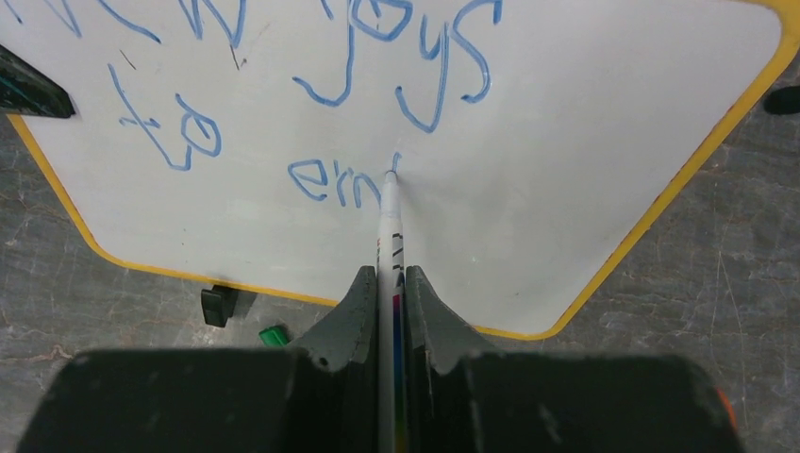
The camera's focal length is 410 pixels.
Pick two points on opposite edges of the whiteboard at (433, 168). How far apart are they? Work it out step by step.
Physical size ~ 30.3 cm
Edge pixels: (42, 168), (695, 168)
Size in pixels = 695 - 42 = 653 px
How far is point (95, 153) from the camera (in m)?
0.195
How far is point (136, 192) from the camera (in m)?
0.210
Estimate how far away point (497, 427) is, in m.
0.032
